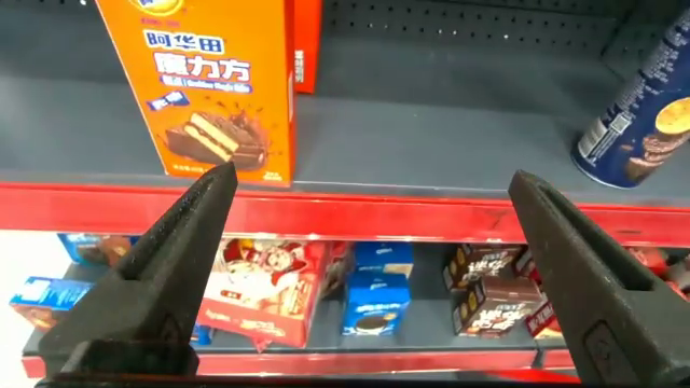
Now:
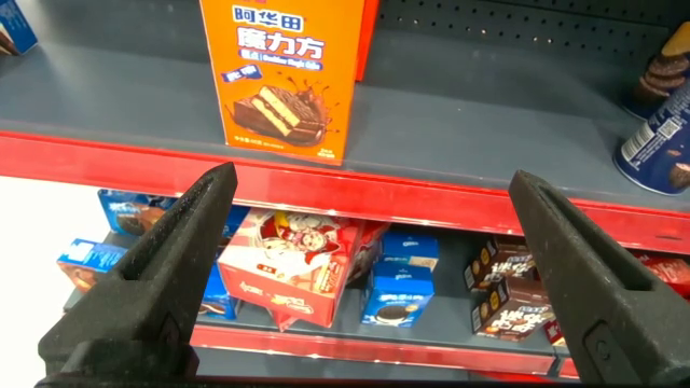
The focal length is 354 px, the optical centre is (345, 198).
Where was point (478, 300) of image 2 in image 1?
[458, 300]
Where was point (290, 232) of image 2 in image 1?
[255, 253]
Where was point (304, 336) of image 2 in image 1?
[285, 355]
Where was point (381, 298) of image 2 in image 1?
[357, 309]
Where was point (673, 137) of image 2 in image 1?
[624, 132]
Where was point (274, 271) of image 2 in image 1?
[239, 296]
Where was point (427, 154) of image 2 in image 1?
[381, 167]
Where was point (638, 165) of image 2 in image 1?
[595, 161]
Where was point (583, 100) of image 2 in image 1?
[540, 96]
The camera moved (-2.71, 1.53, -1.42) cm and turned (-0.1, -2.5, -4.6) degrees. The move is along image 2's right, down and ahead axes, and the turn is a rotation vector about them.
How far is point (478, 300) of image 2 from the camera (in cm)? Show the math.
Match in image 1: (458, 300)
Lens distortion: small
Corrected for the turn = (458, 300) rotated by (0.1, 2.5, 4.6) degrees = (466, 310)
Parallax in x = 466 - 478 = -12 px
Pixels from centre = 466 - 345 = 121 px
Depth = (focal length * move right - pixels from centre * move ahead) / parallax = (354 * (-2.71) - 121 * (-1.42)) / (-12) = (-959.34 - (-171.82)) / (-12) = -787.52 / (-12) = 65.6 cm
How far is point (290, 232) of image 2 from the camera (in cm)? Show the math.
Match in image 1: (255, 253)
Lens distortion: small
Corrected for the turn = (255, 253) rotated by (0.1, 2.5, 4.6) degrees = (267, 245)
Parallax in x = 267 - 290 = -23 px
Pixels from centre = 267 - 345 = -78 px
Depth = (focal length * move right - pixels from centre * move ahead) / parallax = (354 * (-2.71) - (-78) * (-1.42)) / (-23) = (-959.34 - 110.76) / (-23) = -1070.1 / (-23) = 46.5 cm
